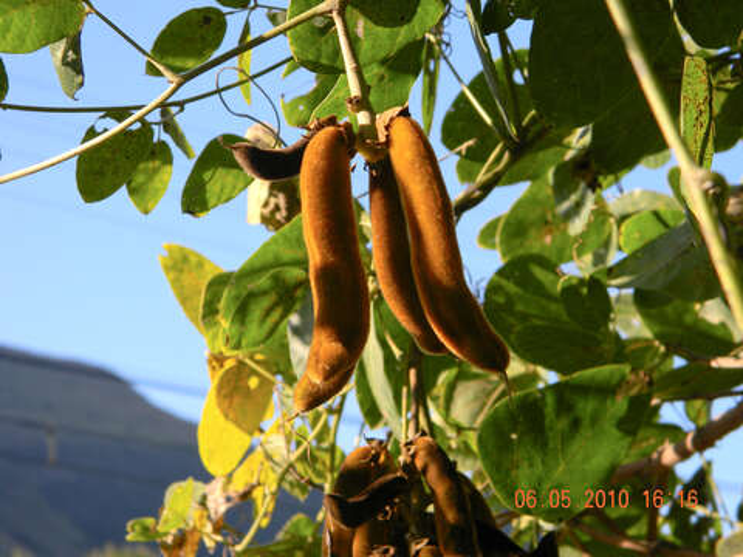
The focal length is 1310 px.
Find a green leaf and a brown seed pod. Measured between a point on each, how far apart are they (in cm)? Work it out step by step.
Green leaf: pixel (561, 438), depth ≈ 51.8 cm
Brown seed pod: pixel (332, 268), depth ≈ 40.4 cm
Difference across the image ≈ 11.0 cm
Depth difference = 51.8 − 40.4 = 11.4 cm
Straight-line distance = √(difference across the image² + depth difference²) = √(11.0² + 11.4²) = 15.8 cm
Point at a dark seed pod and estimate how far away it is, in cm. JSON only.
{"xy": [270, 160], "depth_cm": 43.4}
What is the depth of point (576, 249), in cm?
69.0
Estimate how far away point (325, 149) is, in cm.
41.3
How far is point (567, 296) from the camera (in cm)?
62.2
